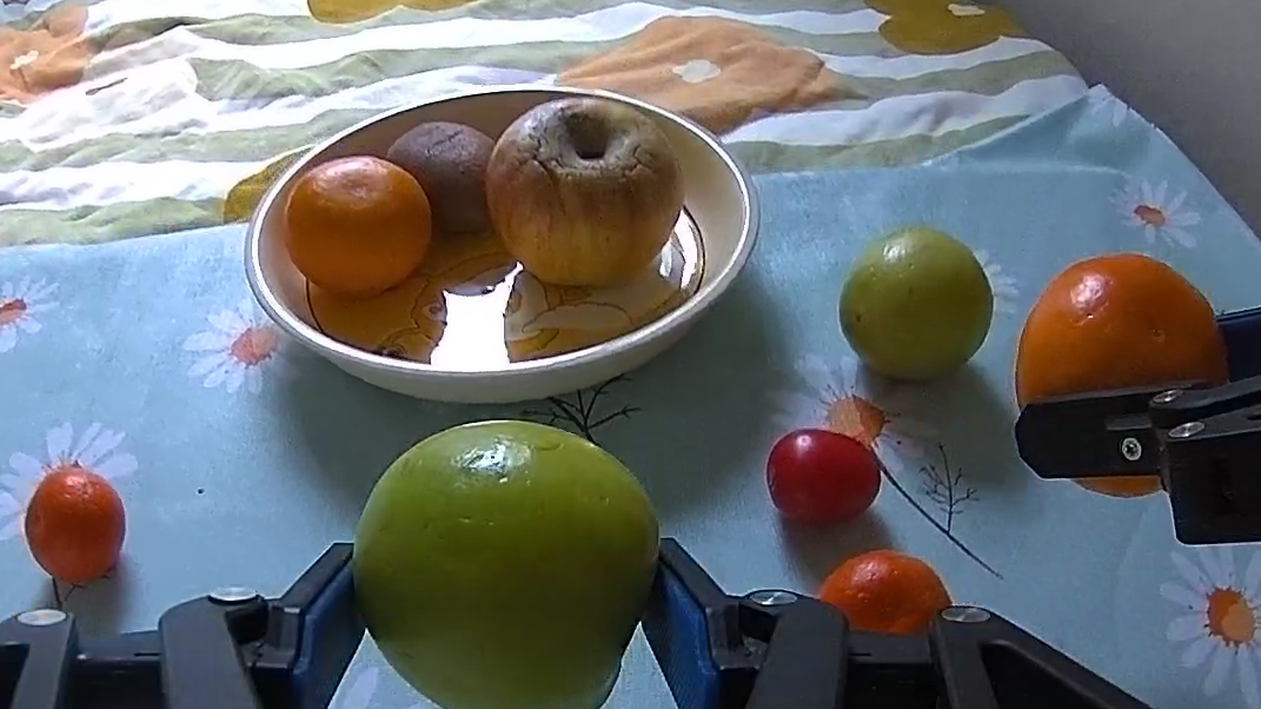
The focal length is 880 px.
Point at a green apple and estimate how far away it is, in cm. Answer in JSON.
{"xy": [503, 543], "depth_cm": 12.2}
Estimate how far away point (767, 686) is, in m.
0.083
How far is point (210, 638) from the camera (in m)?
0.094
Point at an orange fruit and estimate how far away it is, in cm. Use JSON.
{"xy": [1117, 319], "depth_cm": 16.5}
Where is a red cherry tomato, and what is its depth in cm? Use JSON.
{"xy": [823, 479], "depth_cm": 24.7}
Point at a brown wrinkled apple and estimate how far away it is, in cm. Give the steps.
Location: (581, 176)
Endpoints: (485, 191), (683, 191)
Apparent span = 683 − 485 = 198 px
Physical span ≈ 7.1 cm
Distance from the camera = focal length × physical span ÷ apparent span = 880 × 7.1 ÷ 198 = 31.6 cm
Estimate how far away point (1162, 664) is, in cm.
20.1
